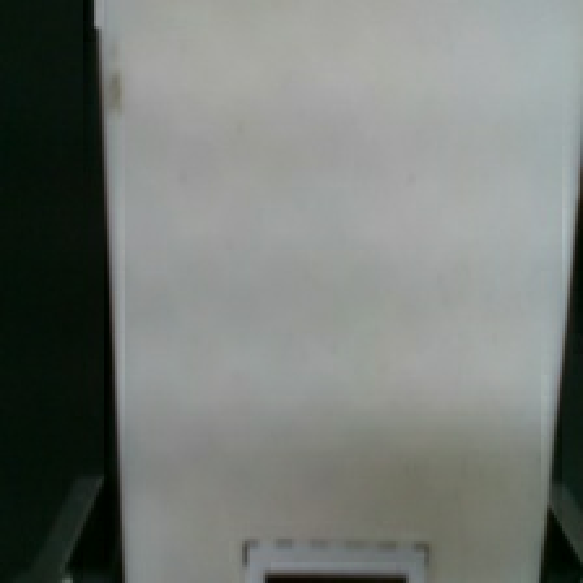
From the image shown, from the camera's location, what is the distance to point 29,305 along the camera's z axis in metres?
0.221

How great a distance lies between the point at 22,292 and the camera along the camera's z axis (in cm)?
22.0

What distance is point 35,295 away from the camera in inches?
8.66
